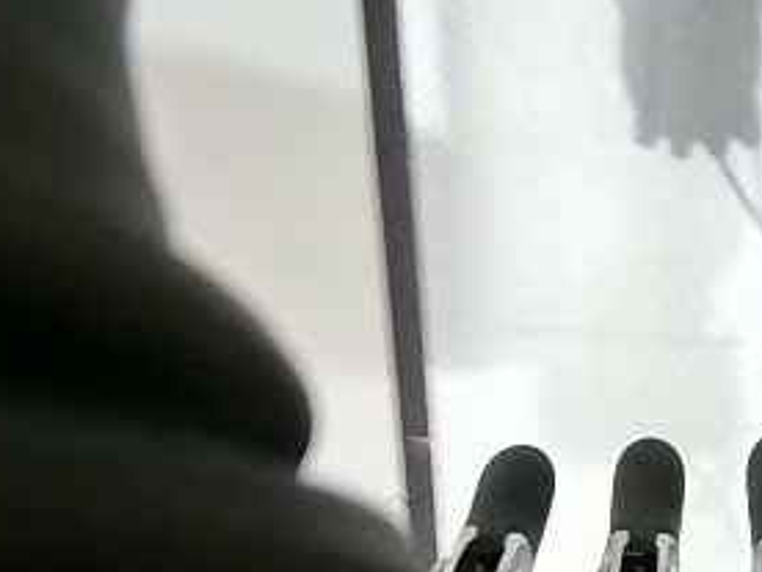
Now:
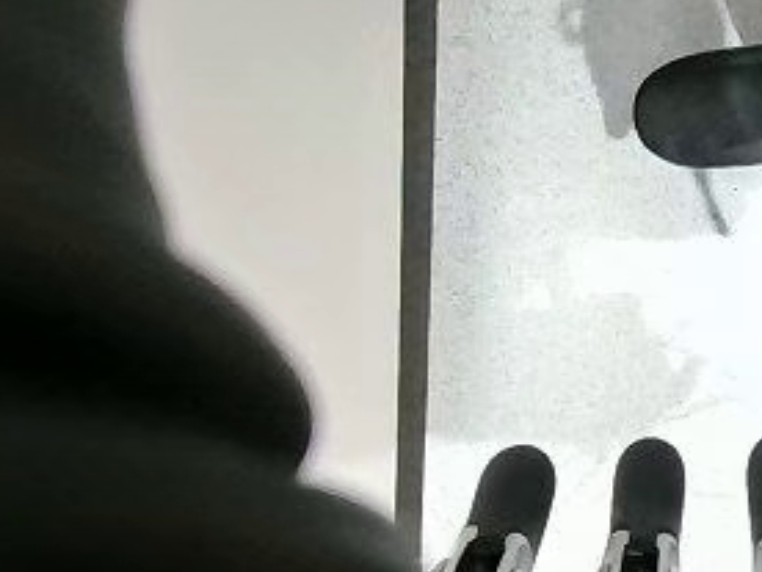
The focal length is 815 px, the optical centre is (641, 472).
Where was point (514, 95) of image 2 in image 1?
out of view
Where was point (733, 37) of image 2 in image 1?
out of view
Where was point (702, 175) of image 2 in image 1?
out of view
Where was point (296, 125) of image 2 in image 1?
out of view
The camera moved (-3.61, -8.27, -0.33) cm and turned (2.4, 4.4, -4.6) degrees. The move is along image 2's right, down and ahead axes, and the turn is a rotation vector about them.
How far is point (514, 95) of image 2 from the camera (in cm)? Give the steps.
Match in image 1: out of view, so can't triangulate
Depth ≈ 52.1 cm
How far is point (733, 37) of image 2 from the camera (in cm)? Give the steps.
Match in image 1: out of view, so can't triangulate
Depth ≈ 49.6 cm
